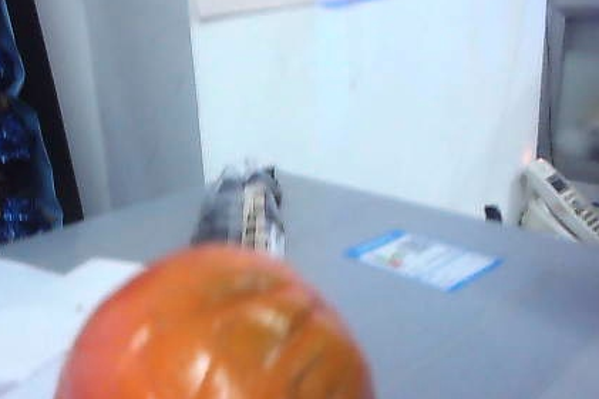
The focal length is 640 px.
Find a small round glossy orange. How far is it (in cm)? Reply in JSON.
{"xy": [214, 396], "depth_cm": 12.5}
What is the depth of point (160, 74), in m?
0.59
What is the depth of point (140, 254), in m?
0.35
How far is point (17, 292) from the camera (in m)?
0.31
